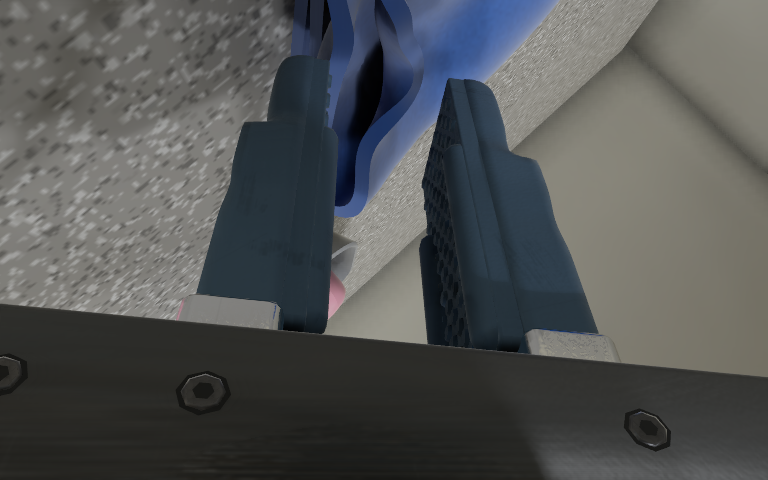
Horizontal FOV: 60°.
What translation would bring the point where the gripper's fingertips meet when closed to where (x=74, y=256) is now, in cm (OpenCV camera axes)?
(-8.4, 3.1, 3.3)

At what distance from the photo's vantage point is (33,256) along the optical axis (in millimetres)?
168

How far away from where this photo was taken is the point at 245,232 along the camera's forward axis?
9.3 cm

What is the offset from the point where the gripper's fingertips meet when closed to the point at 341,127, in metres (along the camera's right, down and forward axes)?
(-0.012, -0.008, 0.052)

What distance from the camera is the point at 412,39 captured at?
6.02 inches

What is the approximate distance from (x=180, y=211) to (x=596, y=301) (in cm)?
55.3

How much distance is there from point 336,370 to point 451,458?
14 mm

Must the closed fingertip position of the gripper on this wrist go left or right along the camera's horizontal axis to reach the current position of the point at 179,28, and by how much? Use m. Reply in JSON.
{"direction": "left", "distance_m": 0.042}

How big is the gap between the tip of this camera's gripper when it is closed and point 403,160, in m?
0.232

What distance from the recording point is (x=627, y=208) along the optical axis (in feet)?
2.311

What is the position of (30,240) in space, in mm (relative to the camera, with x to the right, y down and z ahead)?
(-85, 0, 161)

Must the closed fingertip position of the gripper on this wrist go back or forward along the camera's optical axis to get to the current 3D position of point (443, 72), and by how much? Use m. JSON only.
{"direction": "forward", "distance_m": 0.048}

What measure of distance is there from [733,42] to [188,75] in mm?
617

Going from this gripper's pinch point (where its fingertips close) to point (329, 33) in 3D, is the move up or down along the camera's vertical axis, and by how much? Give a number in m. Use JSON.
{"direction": "up", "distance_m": 0.019}

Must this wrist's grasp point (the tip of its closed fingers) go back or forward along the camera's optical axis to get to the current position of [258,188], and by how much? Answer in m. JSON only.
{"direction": "back", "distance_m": 0.049}

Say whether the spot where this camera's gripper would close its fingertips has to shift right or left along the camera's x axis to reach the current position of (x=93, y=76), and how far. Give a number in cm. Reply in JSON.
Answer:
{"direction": "left", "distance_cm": 5.6}

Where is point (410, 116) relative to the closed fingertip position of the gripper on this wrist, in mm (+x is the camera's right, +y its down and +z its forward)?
(9, -10, 46)

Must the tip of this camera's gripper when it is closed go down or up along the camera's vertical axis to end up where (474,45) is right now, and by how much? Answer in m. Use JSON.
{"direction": "up", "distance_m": 0.032}

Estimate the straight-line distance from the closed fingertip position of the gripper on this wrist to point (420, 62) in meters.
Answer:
0.022

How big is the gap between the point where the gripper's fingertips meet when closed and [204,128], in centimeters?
5.7
